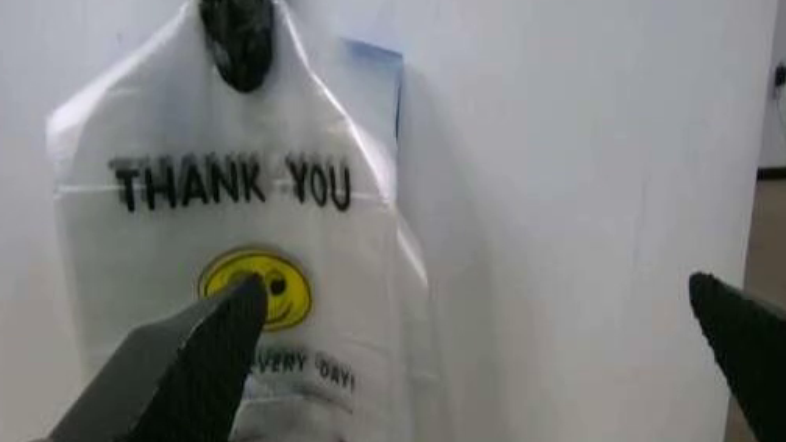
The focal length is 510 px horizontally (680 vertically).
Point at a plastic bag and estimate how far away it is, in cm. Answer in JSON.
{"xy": [197, 181], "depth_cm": 47.1}
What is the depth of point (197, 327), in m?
0.09
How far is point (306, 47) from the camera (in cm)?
43.3
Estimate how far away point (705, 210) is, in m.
0.52
